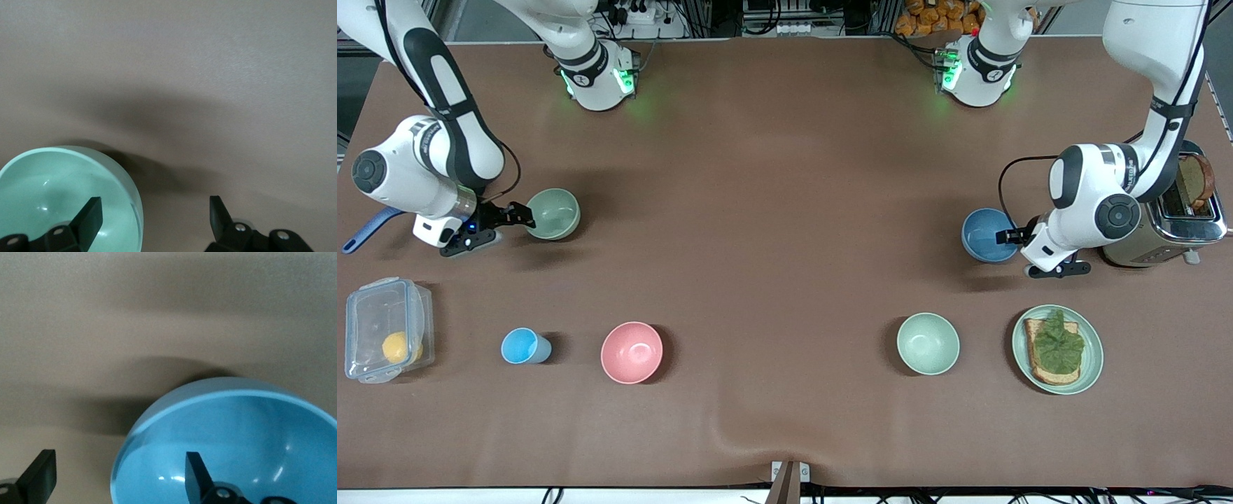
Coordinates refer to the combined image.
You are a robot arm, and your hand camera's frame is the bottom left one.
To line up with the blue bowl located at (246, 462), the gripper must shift right.
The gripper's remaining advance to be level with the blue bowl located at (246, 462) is 31 mm.
